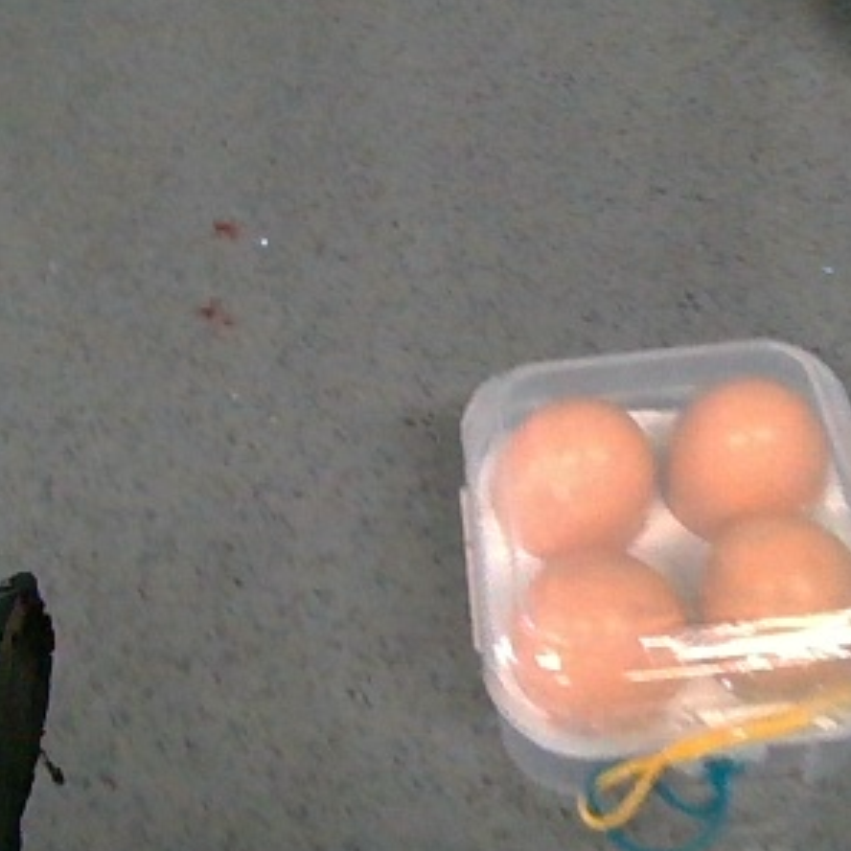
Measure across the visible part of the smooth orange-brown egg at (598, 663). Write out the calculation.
True size: about 3.9 cm
Opposite edges: (598, 553), (598, 728)
Size in pixels = 728 - 553 = 175 px
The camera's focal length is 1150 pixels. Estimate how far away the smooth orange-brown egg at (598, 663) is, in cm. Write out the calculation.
Distance = focal length * true size / size in pixels = 1150 * 3.9 / 175 = 25.6 cm
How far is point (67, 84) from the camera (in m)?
0.519
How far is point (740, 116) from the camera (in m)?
0.461
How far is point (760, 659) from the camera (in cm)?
25.0
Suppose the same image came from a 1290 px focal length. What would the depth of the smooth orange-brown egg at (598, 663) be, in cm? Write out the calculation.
Distance = focal length * true size / size in pixels = 1290 * 3.9 / 175 = 28.7 cm
